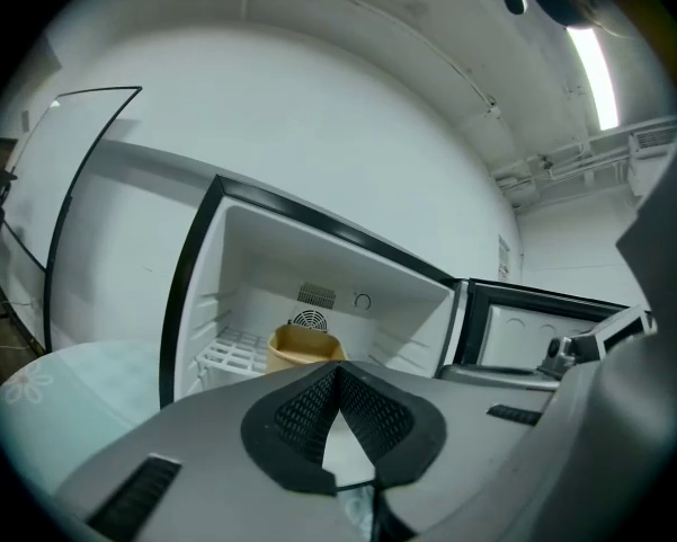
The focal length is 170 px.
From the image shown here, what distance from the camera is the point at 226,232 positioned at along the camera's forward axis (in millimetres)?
177

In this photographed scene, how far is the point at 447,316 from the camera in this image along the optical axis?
0.265m

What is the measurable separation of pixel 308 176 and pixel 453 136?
156.0 centimetres

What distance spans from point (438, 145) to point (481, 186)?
686 millimetres

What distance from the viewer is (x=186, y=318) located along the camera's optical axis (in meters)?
0.138

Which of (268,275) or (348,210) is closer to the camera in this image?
(268,275)

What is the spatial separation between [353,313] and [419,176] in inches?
37.72

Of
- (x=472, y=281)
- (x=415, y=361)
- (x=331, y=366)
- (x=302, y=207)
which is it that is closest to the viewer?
(x=331, y=366)

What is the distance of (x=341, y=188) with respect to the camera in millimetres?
706

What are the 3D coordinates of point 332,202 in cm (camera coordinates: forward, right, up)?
(68.8, -2.4, 29.0)

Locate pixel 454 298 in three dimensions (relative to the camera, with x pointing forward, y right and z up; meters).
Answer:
(0.267, 0.207, -0.048)

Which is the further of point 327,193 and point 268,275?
point 327,193

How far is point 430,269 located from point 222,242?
292 mm

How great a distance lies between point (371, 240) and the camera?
212 millimetres

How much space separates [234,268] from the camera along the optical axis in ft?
0.831

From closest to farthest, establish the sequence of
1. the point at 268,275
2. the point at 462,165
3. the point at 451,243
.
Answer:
the point at 268,275 → the point at 451,243 → the point at 462,165

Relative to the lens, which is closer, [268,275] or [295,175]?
[268,275]

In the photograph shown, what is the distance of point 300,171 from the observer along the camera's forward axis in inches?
25.19

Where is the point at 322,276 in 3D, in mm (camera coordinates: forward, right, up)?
(398, -37, -13)

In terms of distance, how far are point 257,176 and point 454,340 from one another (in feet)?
2.557

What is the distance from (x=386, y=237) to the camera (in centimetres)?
78.1

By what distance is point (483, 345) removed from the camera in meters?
0.200

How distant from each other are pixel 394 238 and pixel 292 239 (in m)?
0.687
